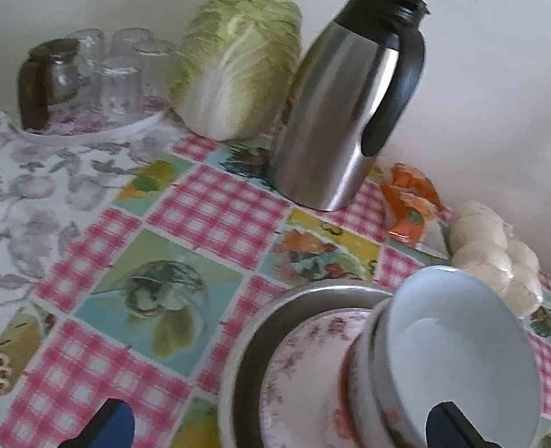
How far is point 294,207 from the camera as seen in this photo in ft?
1.366

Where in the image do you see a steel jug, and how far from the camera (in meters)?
(346, 100), 0.339 meters

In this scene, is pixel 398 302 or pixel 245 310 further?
pixel 245 310

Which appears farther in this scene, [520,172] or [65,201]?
[520,172]

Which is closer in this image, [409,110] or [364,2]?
[364,2]

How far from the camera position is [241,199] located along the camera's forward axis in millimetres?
397

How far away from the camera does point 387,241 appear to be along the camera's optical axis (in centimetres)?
41.8

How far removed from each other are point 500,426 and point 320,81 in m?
0.333

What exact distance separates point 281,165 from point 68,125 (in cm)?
30.8

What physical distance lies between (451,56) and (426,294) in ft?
1.378

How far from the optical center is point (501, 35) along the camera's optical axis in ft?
1.230

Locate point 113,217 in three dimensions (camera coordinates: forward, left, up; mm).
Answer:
(334, 165, 12)

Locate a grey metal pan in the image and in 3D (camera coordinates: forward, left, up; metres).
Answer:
(237, 411), at (0.182, 0.023, -0.107)

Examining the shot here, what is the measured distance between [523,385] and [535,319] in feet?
1.206

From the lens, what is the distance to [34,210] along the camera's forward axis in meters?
0.315

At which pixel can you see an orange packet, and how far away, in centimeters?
(409, 205), 41.1 centimeters

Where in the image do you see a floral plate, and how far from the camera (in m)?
(305, 444), 0.196 m

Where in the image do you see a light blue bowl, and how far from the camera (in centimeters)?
[461,353], 17.0 centimeters

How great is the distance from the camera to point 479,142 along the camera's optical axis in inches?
19.02

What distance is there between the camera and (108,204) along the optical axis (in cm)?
34.5

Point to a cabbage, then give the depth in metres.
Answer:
(237,60), 0.357 metres

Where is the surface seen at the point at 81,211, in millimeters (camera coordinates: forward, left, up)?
(331, 202, 22)

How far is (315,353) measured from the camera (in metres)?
0.247
